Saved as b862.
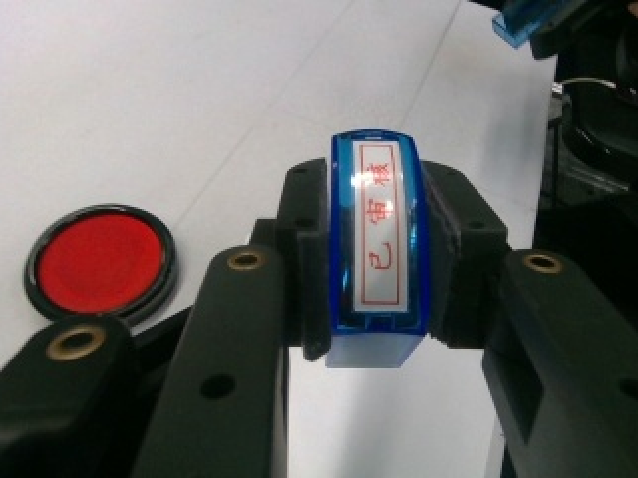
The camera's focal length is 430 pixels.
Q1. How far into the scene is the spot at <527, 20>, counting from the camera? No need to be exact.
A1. 10 inches.

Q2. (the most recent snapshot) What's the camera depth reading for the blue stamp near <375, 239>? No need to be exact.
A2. 3 inches.

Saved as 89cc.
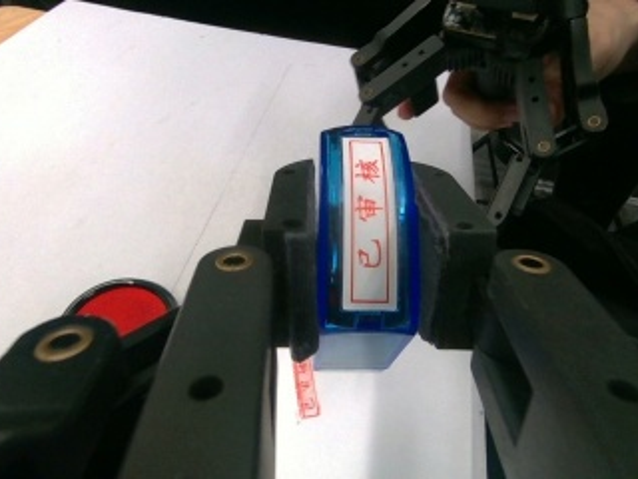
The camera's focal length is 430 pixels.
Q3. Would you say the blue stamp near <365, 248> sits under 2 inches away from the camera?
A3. Nope.

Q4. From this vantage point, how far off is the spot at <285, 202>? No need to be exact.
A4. 4 inches.

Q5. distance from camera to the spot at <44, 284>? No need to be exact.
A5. 11 inches.

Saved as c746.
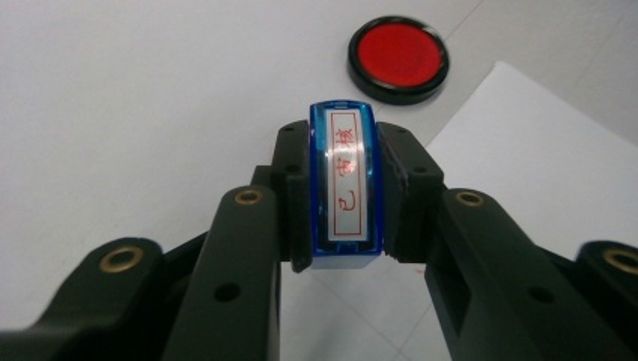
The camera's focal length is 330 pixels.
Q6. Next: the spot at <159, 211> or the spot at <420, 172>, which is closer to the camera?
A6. The spot at <420, 172>.

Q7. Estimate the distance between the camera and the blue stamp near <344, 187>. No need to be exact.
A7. 3 inches.

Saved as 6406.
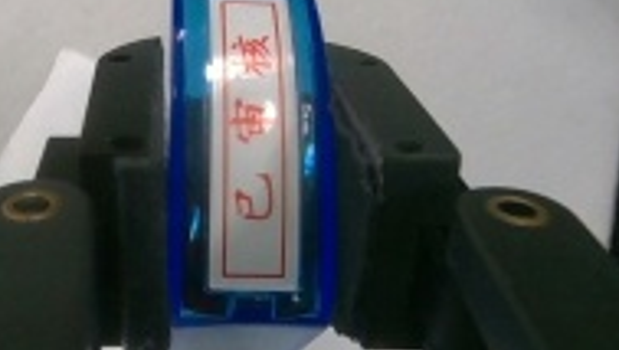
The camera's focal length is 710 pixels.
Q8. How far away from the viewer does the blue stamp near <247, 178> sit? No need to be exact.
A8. 3 inches.

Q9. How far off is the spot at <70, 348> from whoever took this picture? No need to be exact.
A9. 2 inches.

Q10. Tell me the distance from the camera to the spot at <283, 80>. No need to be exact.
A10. 4 inches.

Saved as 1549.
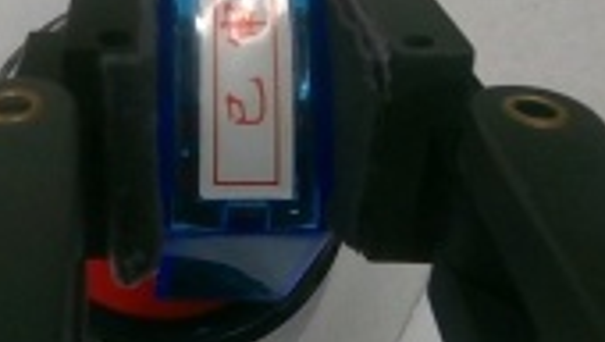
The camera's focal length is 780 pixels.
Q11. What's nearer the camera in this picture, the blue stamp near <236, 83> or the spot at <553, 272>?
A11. The spot at <553, 272>.

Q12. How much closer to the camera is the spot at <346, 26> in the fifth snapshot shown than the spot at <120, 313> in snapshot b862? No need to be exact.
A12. 4 inches.

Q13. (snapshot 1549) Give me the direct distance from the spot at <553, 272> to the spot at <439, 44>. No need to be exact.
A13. 1 inch.

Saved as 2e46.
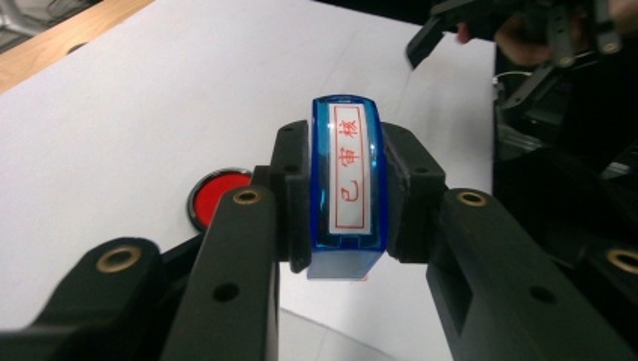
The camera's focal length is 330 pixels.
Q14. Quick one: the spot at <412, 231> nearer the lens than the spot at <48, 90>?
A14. Yep.

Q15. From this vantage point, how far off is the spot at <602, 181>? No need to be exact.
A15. 12 inches.

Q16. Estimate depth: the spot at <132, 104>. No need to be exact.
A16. 14 inches.

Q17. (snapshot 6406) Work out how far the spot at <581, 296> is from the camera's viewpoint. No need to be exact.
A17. 3 inches.

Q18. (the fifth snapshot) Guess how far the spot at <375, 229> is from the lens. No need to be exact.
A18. 4 inches.

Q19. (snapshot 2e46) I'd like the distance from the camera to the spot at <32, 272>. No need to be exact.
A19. 9 inches.

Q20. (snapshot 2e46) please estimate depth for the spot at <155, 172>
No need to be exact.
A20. 11 inches.

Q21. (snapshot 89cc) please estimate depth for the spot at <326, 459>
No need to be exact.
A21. 9 inches.

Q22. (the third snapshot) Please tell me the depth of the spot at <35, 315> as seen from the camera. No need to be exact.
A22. 6 inches.

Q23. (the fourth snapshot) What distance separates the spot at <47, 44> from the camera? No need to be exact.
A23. 8 inches.

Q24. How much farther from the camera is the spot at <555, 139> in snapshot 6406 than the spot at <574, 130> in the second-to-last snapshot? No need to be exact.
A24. 6 inches.

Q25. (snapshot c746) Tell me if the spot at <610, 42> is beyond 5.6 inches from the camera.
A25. Yep.

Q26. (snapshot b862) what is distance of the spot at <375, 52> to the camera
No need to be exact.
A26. 14 inches.

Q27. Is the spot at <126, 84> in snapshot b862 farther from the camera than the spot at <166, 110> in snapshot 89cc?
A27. Nope.

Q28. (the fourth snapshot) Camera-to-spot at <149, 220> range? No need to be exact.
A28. 3 inches.

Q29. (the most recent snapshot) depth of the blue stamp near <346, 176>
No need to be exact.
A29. 4 inches.

